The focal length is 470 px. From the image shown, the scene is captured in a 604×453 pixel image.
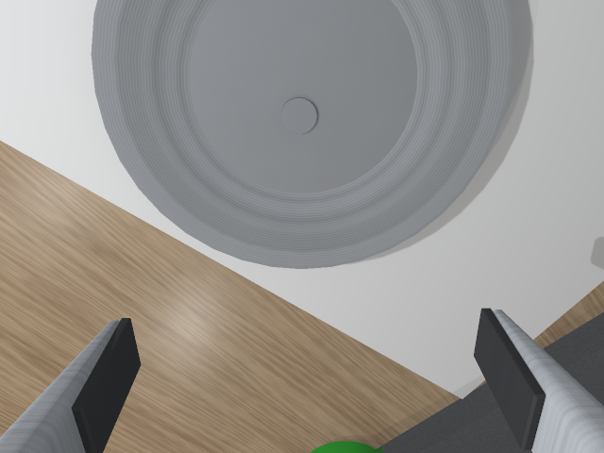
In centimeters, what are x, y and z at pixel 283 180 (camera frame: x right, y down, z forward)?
(-1.3, -3.3, 33.5)

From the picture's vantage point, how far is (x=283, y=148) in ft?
1.06

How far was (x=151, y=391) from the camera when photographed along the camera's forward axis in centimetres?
43.5

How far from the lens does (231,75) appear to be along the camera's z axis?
30.1 cm

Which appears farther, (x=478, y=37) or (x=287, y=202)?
(x=287, y=202)

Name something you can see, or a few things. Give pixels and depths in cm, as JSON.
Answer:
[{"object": "plate", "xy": [364, 144], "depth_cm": 32.4}]

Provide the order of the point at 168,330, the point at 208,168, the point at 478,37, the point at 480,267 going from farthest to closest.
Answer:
1. the point at 168,330
2. the point at 480,267
3. the point at 208,168
4. the point at 478,37

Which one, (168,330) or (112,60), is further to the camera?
(168,330)

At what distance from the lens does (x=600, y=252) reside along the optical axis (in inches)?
14.66

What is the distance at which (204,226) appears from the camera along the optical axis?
33.5 cm

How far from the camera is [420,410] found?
0.45 metres

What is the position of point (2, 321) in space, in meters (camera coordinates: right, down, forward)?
(-0.253, 0.080, 0.395)

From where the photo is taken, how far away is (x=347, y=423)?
45.9cm

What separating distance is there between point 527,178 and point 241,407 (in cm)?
32.2

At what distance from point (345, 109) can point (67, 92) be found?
0.18m

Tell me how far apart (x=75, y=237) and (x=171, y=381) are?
0.529 ft

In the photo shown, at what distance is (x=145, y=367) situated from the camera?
0.42 metres

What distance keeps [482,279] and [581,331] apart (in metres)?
1.52
